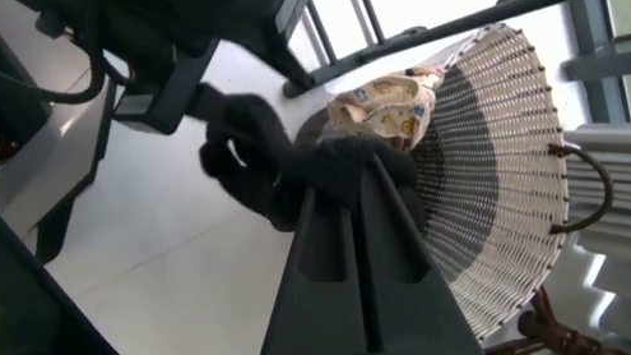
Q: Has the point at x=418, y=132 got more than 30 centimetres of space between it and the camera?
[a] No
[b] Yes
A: [b] Yes
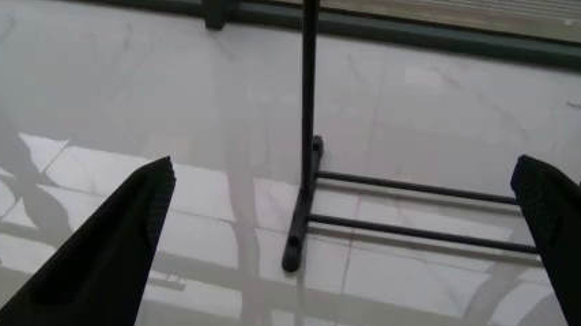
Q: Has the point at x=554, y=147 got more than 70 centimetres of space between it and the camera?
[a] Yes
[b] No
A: [a] Yes
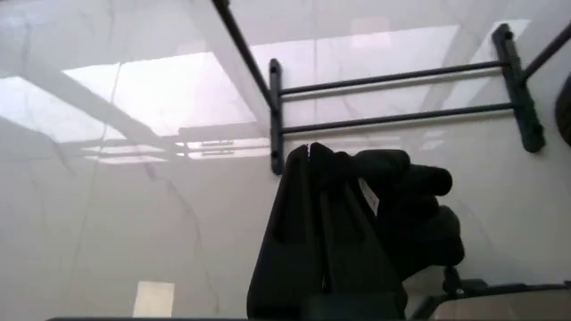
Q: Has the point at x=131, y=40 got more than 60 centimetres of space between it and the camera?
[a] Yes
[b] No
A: [a] Yes
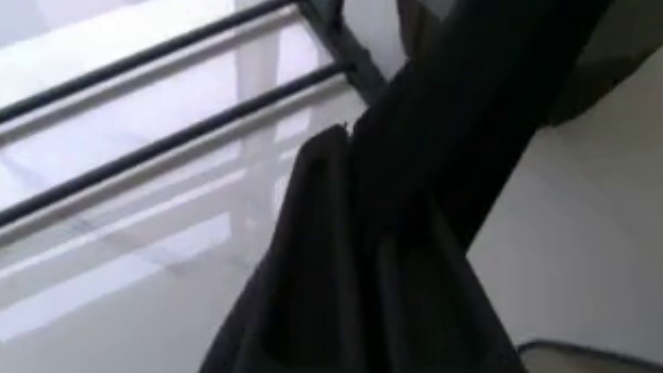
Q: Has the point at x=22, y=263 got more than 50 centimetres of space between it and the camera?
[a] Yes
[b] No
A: [a] Yes
